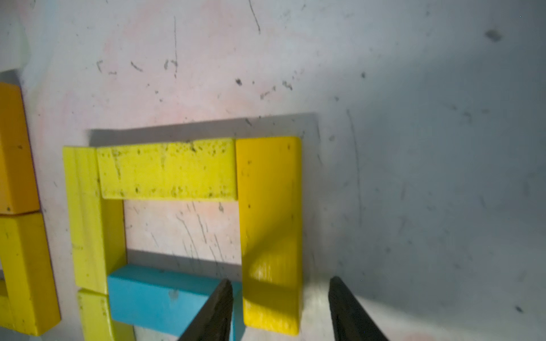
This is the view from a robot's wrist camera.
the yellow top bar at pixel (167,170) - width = 0.03 m.
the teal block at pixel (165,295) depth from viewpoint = 0.11 m.
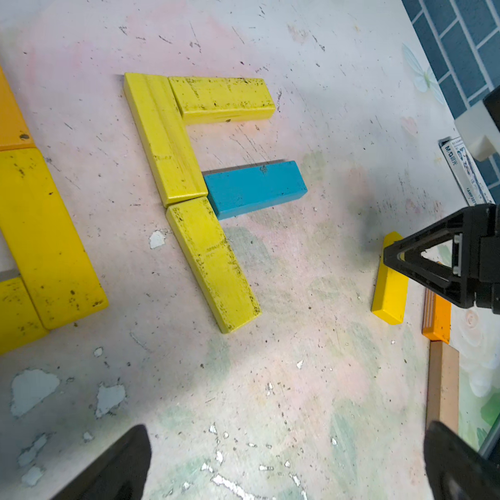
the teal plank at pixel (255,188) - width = 0.04 m.
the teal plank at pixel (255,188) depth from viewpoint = 0.22 m.
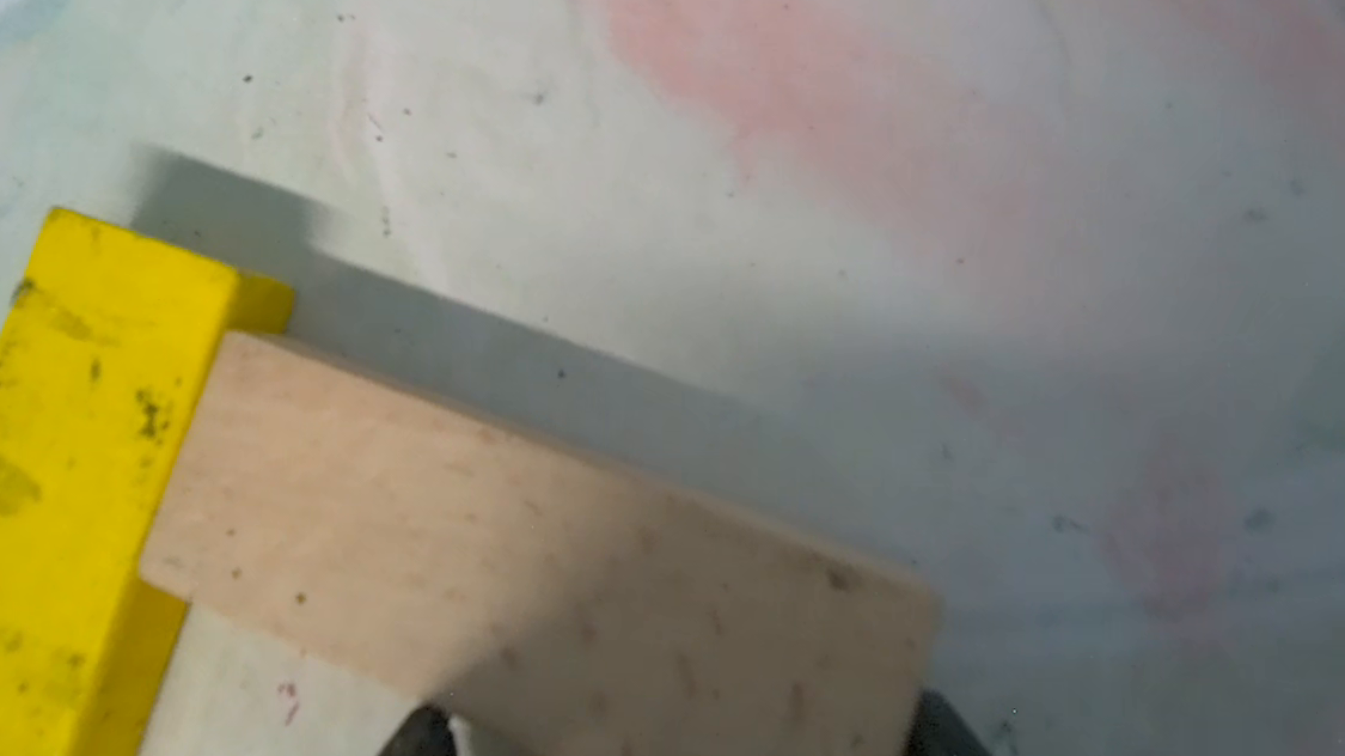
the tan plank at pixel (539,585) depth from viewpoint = 0.09 m.
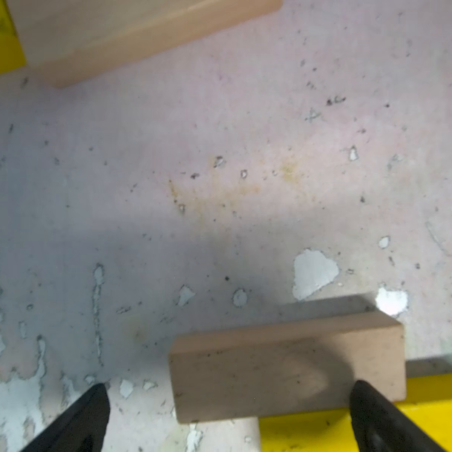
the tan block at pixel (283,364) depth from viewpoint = 0.10 m.
